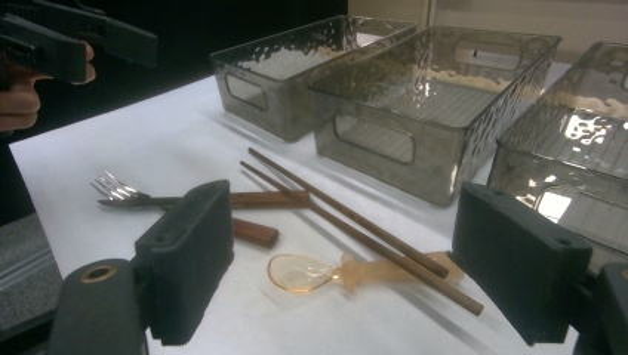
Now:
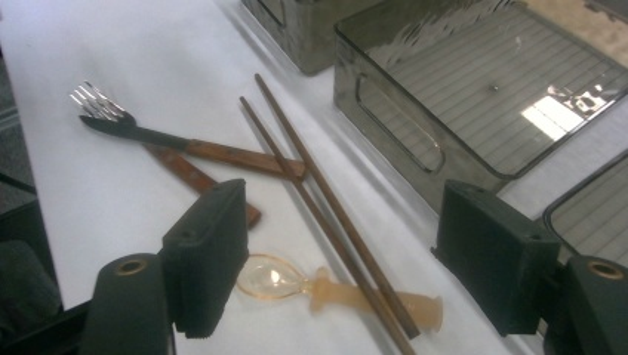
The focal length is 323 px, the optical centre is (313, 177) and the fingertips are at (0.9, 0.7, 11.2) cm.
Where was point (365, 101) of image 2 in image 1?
[343, 135]
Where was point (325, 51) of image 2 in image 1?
[301, 120]
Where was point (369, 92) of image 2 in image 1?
[345, 125]
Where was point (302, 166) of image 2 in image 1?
[305, 192]
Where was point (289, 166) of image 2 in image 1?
[294, 193]
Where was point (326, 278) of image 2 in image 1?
[351, 260]
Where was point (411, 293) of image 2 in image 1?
[430, 251]
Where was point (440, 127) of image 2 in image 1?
[404, 117]
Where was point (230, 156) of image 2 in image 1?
[241, 198]
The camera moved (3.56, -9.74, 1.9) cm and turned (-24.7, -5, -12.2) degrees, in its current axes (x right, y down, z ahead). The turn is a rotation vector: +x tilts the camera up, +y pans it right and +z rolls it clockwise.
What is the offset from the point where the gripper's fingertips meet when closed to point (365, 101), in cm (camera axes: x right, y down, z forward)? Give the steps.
Match in image 1: (343, 135)
Lens distortion: small
With the camera's turn undone = (343, 135) rotated by (24.7, 5, 12.2) degrees = (406, -14)
Shift in y = -14 − 101 = -115 px
Pixels from centre = -14 − 177 = -191 px
Depth = (focal length × move down − pixels from centre × move ahead) ÷ shift = (323 × (-9.74) − (-191) × 1.9) ÷ (-115) = (-3146.02 − (-362.9)) ÷ (-115) = -2783.12 ÷ (-115) = 24.2 cm
Right of the camera = (x − centre x) × depth ÷ focal length = (365 − 313) × 24.2 ÷ 323 = 3.9 cm
Down from the camera = (y − centre y) × depth ÷ focal length = (101 − 177) × 24.2 ÷ 323 = -5.7 cm
From the fingertips = (right, down, depth) − fingertips = (3.9, -5.7, 24.2) − (0.9, 0.7, 11.2) = (3.0, -6.4, 13.0) cm
Would closing now pinch that exact spot? no
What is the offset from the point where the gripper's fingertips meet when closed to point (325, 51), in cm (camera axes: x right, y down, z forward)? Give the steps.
Match in image 1: (301, 120)
Lens distortion: small
With the camera's turn undone = (301, 120) rotated by (24.7, 5, 12.2) degrees = (362, -44)
Shift in y = -44 − 51 = -95 px
Pixels from centre = -44 − 177 = -221 px
Depth = (focal length × move down − pixels from centre × move ahead) ÷ shift = (323 × (-9.74) − (-221) × 1.9) ÷ (-95) = (-3146.02 − (-419.9)) ÷ (-95) = -2726.12 ÷ (-95) = 28.7 cm
Right of the camera = (x − centre x) × depth ÷ focal length = (325 − 313) × 28.7 ÷ 323 = 1.1 cm
Down from the camera = (y − centre y) × depth ÷ focal length = (51 − 177) × 28.7 ÷ 323 = -11.2 cm
From the fingertips = (right, down, depth) − fingertips = (1.1, -11.2, 28.7) − (0.9, 0.7, 11.2) = (0.2, -11.9, 17.5) cm
Would closing now pinch that exact spot? no
